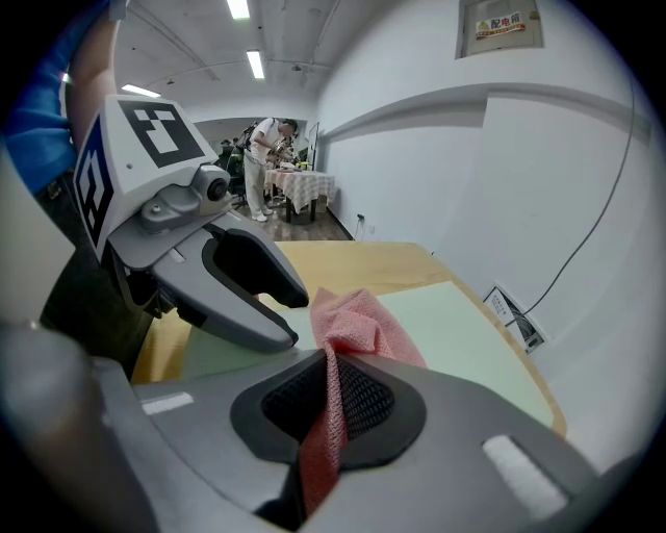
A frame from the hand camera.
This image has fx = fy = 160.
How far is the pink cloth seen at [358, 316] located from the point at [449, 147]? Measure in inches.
Best guess: 41.2 in.
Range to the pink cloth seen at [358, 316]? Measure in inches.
4.7 in from the camera.
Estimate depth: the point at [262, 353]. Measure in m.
0.098 m from the camera.
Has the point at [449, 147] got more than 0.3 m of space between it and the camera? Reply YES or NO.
YES
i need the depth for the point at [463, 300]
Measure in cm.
The depth is 17.4 cm.
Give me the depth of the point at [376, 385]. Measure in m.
Looks like 0.064 m.
